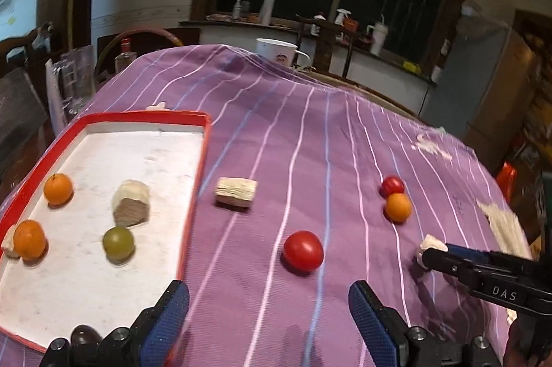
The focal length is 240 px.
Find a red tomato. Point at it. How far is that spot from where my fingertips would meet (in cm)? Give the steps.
Where the fingertips would meet: at (269, 280), depth: about 13.1 cm
Red tomato: at (303, 251), depth: about 18.3 cm
Forward = object depth - fingertip depth = 18.3 - 13.1 = 5.2 cm
Right of the fingertips: about 2.6 cm
Down from the fingertips: about -0.9 cm
Distance = sqrt(forward^2 + right^2 + down^2) = sqrt(5.2^2 + 2.6^2 + (-0.9)^2) = 5.9 cm
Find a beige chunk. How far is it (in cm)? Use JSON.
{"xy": [131, 202], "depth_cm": 17.6}
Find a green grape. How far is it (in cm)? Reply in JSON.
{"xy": [118, 243], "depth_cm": 15.8}
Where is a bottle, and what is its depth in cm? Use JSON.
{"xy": [124, 55], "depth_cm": 45.8}
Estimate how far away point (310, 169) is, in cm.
29.4
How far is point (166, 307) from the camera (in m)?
0.089
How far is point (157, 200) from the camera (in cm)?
21.7
